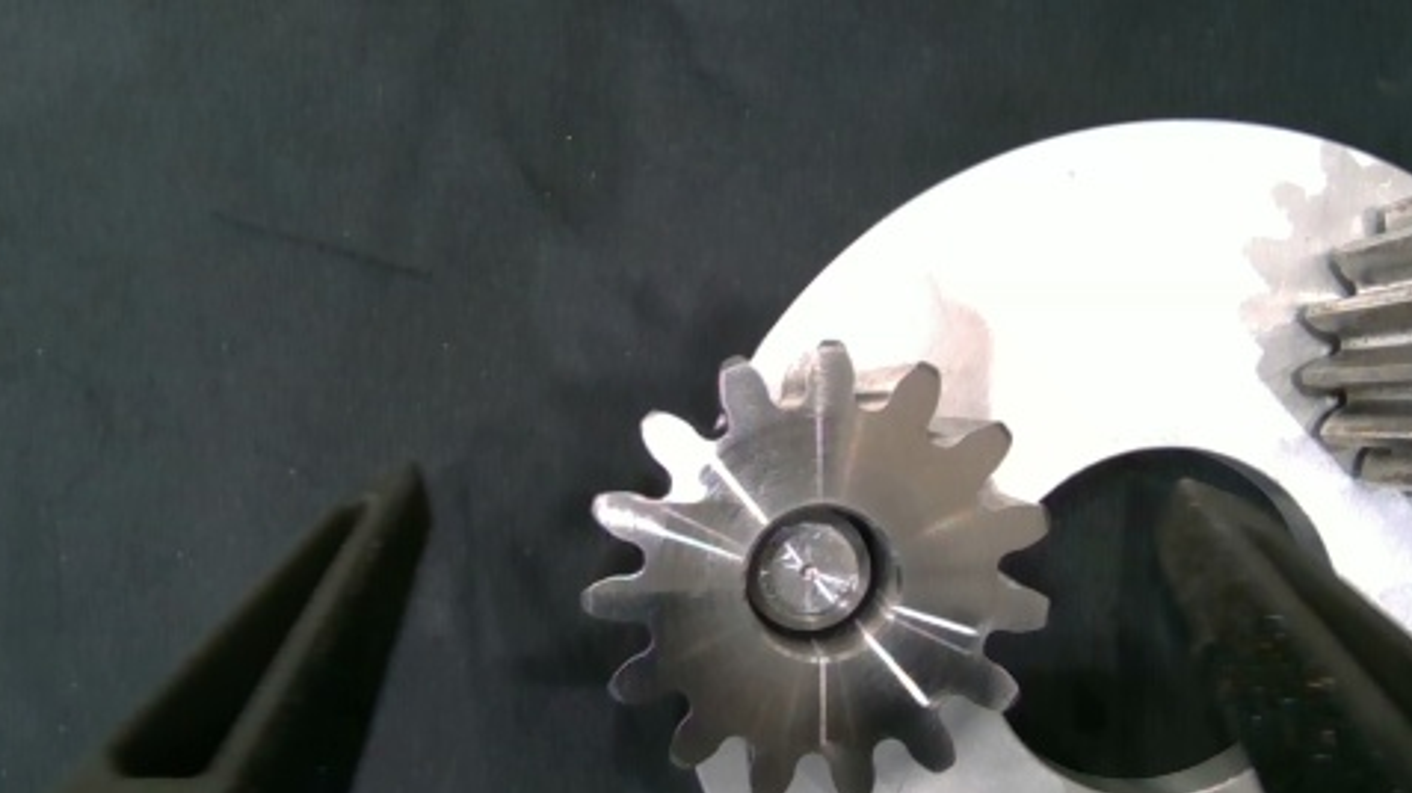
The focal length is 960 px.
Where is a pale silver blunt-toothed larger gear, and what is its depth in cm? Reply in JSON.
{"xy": [818, 593], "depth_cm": 11.2}
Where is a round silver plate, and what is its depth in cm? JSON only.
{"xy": [1093, 276], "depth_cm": 12.8}
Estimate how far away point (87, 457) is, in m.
0.139
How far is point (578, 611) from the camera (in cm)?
14.1
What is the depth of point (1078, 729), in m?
0.141
